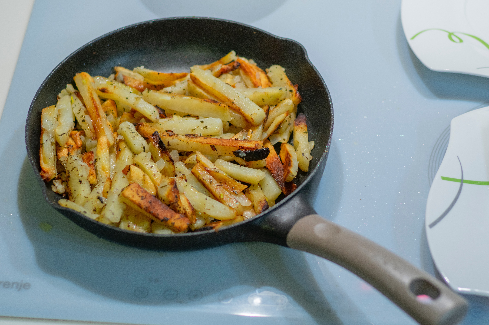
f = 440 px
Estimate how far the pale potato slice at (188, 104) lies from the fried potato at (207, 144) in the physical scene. approx. 2 inches
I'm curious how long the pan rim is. approx. 9 inches
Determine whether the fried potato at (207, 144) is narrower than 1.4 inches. yes
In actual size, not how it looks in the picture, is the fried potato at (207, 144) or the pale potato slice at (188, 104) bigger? the fried potato
